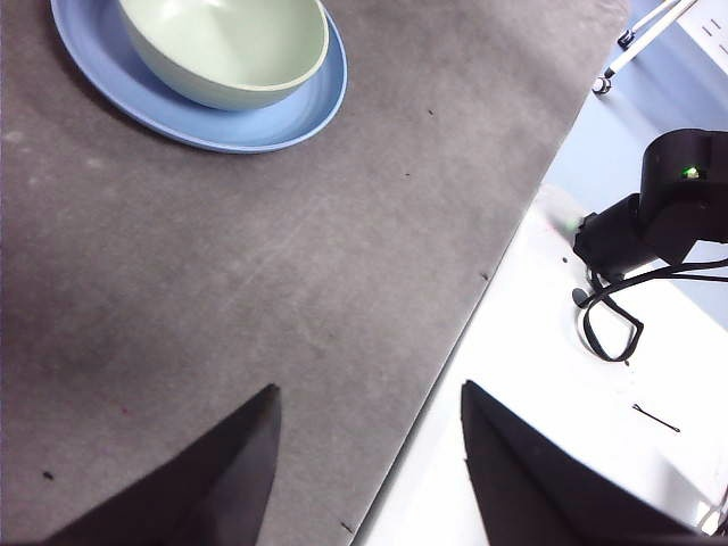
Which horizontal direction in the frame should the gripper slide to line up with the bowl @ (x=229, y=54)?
Left
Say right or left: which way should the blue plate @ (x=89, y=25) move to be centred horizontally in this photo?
Right
